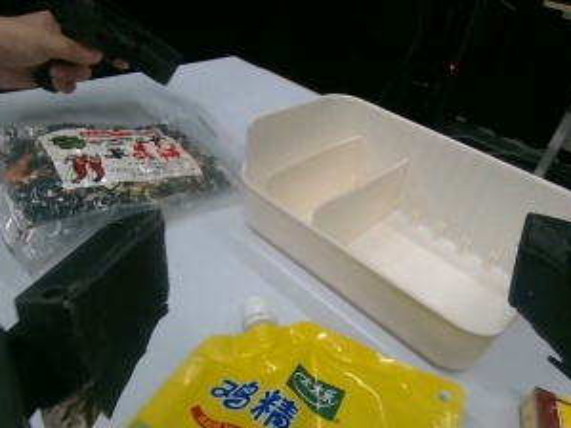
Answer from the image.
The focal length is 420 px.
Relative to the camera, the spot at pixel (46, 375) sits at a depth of 2.5in.
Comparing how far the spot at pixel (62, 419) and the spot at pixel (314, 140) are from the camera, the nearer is the spot at pixel (62, 419).
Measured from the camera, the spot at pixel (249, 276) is 12.6in away.
